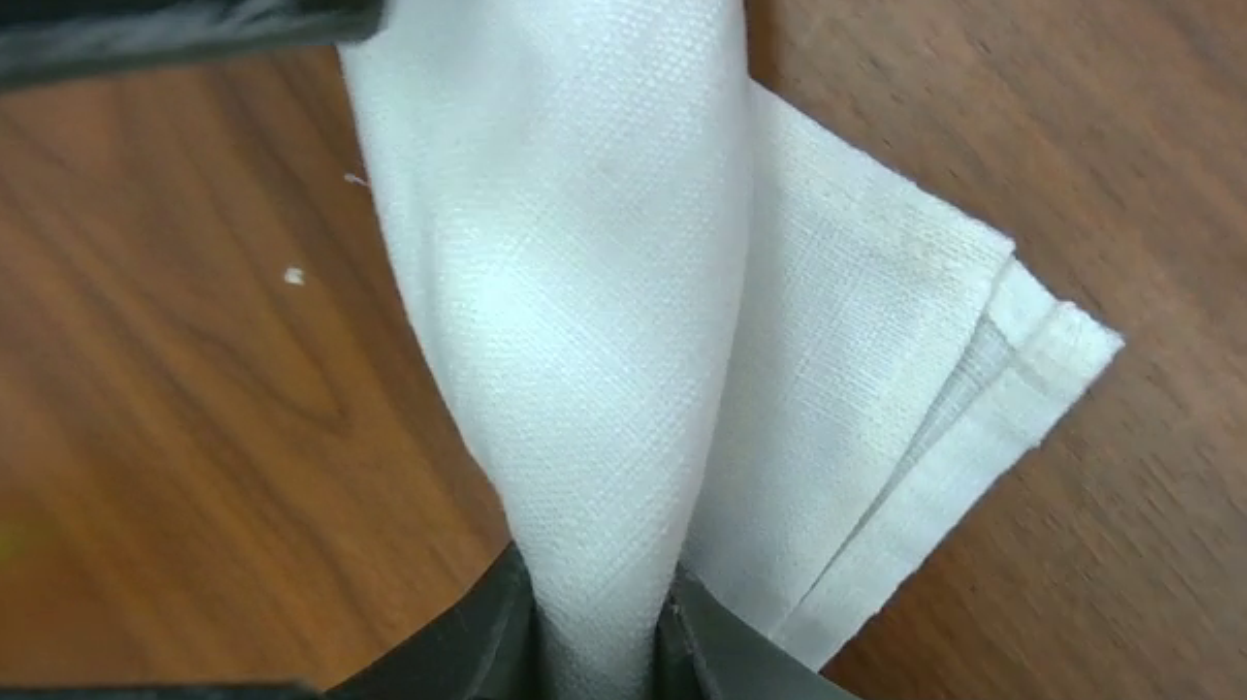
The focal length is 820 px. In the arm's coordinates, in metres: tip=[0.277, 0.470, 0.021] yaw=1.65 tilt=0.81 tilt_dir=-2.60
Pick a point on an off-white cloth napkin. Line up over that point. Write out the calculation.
Off-white cloth napkin: pixel (624, 234)
Going straight down, the gripper lands at: (610, 543)
Gap right in the image ≈ 0.020 m
Gap up in the image ≈ 0.053 m
Image right, in the arm's axes = (cos(yaw), sin(yaw)) = (cos(1.65), sin(1.65)) = (-0.079, 0.997)
Image up, in the arm's axes = (-sin(yaw), cos(yaw)) = (-0.997, -0.079)
Move = gap right × image right + gap up × image up = 0.020 × (-0.079, 0.997) + 0.053 × (-0.997, -0.079) = (-0.054, 0.016) m
Goal = tip + move = (0.277, 0.470) + (-0.054, 0.016) = (0.223, 0.486) m
Distance to move = √((-0.054)² + 0.016²) = 0.056 m
Lined up before moving (within 0.02 m)? 0.056 ≥ 0.02, so no
